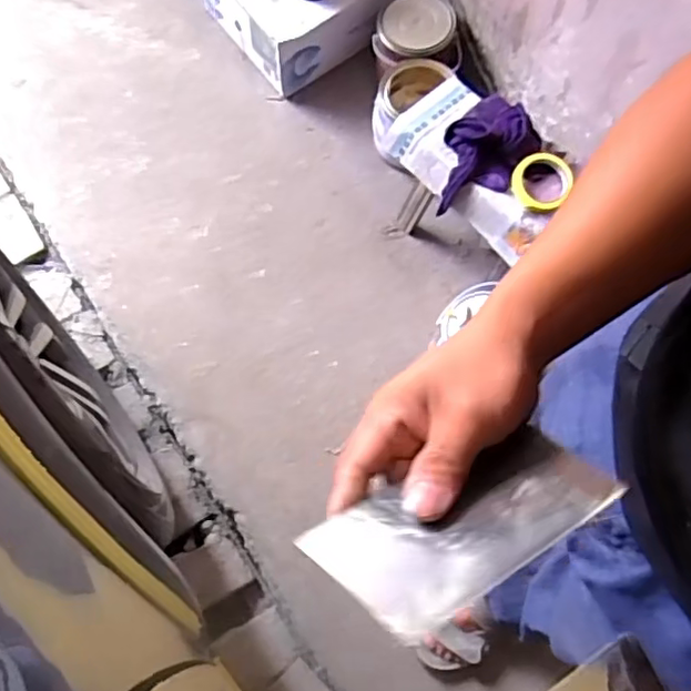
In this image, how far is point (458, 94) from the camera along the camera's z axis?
1.25 m

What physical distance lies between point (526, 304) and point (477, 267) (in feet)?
3.48

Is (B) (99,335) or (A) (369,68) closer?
(B) (99,335)

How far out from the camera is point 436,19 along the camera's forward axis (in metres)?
1.42

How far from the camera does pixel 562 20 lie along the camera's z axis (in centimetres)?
123.0

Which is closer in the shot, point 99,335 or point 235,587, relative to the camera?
point 235,587

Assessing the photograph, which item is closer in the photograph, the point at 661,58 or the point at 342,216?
the point at 661,58

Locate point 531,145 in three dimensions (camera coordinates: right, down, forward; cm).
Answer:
(30.1, -32.8, 116.6)

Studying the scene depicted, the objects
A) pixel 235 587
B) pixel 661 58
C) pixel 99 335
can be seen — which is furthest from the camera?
pixel 99 335

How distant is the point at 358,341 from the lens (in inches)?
52.64

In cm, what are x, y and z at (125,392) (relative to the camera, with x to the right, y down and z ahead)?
(-44.8, 9.5, 132.1)

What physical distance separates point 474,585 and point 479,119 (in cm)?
103.7

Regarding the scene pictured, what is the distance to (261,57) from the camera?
4.944 ft

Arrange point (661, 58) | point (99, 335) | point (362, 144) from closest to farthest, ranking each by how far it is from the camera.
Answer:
point (661, 58) < point (99, 335) < point (362, 144)

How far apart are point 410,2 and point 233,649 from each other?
1.30 metres

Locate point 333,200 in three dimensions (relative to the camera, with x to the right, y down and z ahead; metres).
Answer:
(-0.034, -0.305, 1.448)

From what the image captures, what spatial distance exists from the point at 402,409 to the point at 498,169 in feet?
3.03

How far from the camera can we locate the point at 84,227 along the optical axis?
140.8 centimetres

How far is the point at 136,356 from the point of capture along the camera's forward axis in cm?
132.2

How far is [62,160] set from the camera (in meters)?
1.47

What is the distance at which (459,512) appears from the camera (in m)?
0.32

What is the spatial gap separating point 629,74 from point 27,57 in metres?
1.27

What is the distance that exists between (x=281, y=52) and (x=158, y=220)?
42.6cm
